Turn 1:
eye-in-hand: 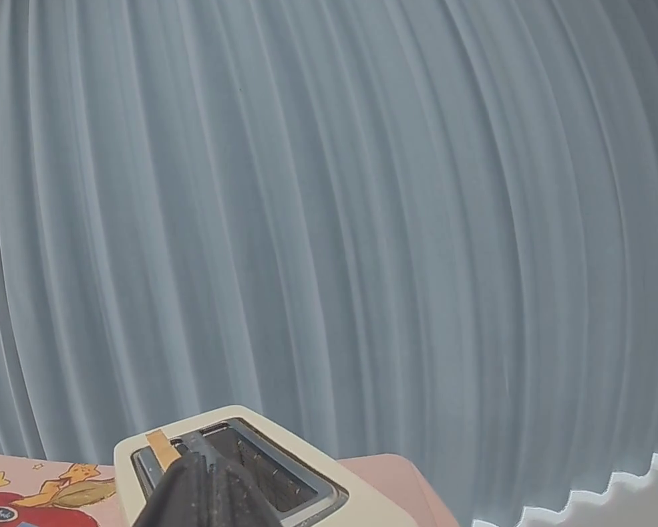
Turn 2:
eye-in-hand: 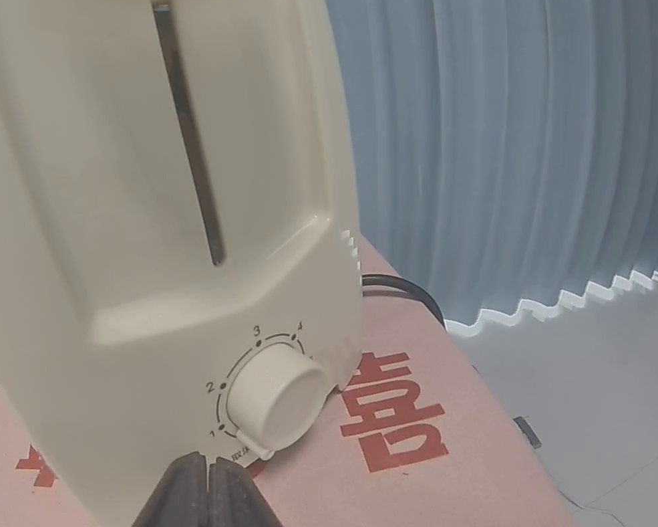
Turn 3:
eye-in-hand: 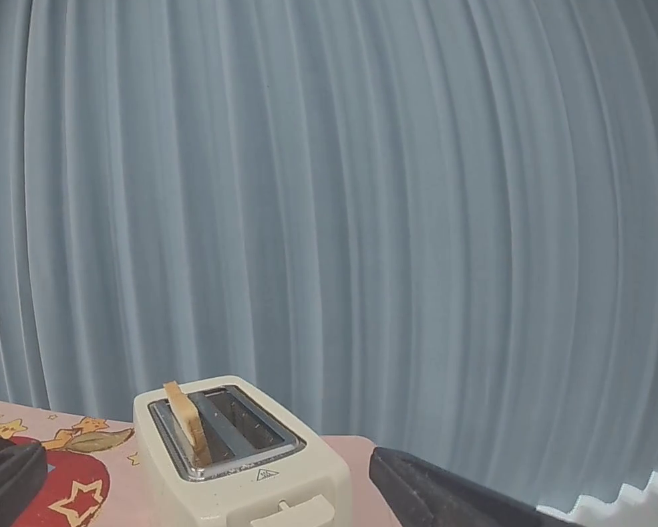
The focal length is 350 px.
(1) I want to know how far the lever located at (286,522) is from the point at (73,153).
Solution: As the crow flies, the lever located at (286,522) to the point at (73,153) is 123.5 centimetres.
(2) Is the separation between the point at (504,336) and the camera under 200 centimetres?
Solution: yep
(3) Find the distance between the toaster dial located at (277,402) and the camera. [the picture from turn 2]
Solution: The toaster dial located at (277,402) sits 8.4 centimetres from the camera.
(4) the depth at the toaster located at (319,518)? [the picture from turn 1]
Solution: The toaster located at (319,518) appears at a camera distance of 14.8 centimetres.
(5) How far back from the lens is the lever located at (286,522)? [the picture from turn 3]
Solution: The range from the camera to the lever located at (286,522) is 16.6 centimetres.
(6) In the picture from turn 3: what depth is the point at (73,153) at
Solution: The estimated depth of the point at (73,153) from the camera is 92.3 centimetres.
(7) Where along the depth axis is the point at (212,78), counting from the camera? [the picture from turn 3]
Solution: Looking through the camera, the point at (212,78) is about 96.9 centimetres away.
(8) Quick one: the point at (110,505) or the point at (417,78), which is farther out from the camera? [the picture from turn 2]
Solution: Comparing how far the point at (417,78) and the point at (110,505) are from the camera, the farther is the point at (417,78).
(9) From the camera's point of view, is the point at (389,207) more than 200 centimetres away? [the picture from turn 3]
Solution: nope
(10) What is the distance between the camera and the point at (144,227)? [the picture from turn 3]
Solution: The point at (144,227) appears at a camera distance of 96.4 centimetres.
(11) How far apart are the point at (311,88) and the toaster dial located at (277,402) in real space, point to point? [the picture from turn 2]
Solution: Measured point to point, the point at (311,88) and the toaster dial located at (277,402) are 8.3 centimetres apart.
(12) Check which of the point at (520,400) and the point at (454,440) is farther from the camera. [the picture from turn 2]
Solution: For the point at (520,400) versus the point at (454,440), the deeper object is the point at (520,400).
